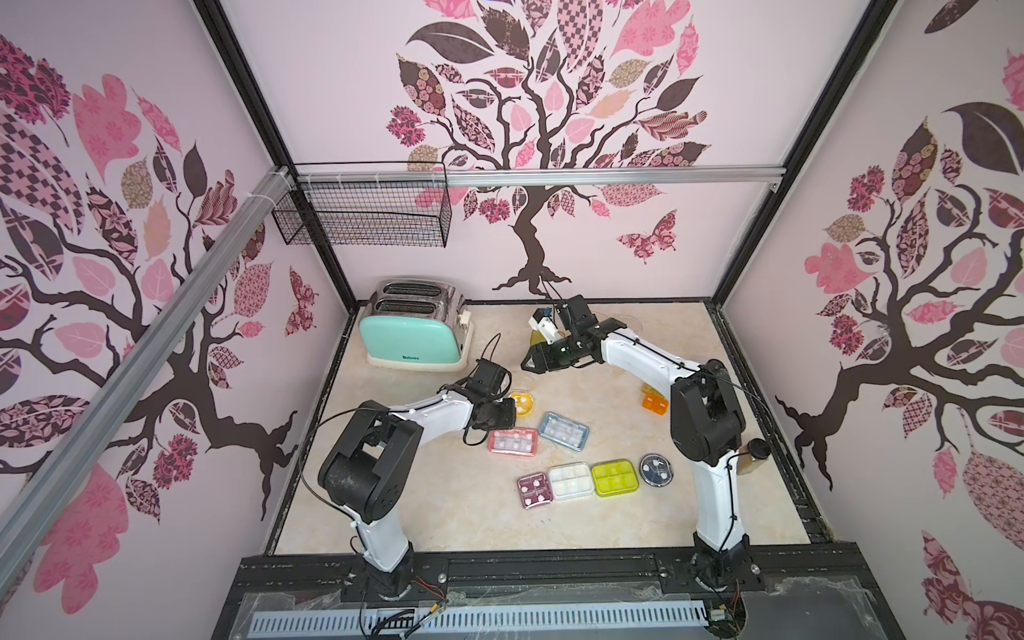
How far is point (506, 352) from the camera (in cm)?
111.4
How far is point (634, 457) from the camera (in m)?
0.91
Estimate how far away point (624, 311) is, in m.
1.24
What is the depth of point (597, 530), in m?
0.81
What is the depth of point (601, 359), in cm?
72.9
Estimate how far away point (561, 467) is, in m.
0.88
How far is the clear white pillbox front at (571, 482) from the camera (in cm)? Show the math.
True size ≈ 9.6 cm
Endpoints: (550, 485), (592, 479)
Apparent size = √((592 − 550)² + (485 − 479)²) = 42 px
Focal length ≈ 390 px
Distance = focal length × true size / apparent size = 390 × 9.6 / 42 = 89.1 cm
